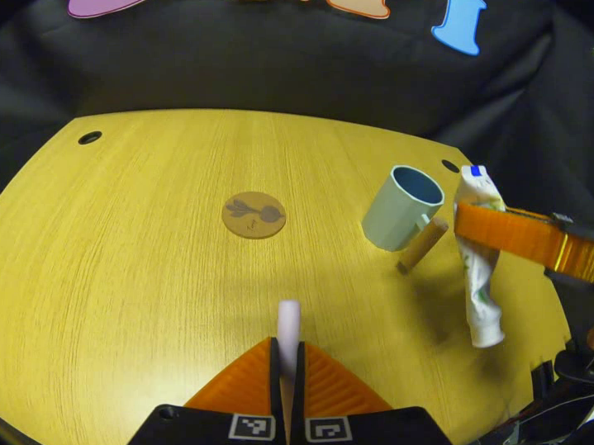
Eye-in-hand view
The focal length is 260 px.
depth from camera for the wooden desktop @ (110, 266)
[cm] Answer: 24.6 centimetres
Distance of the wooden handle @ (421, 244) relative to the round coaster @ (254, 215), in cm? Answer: 21.0 centimetres
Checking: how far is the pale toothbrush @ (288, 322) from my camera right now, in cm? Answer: 14.2 centimetres
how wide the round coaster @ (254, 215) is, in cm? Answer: 8.3 centimetres
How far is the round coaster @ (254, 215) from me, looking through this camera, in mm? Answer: 338 millimetres
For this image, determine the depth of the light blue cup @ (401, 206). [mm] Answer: 286 millimetres
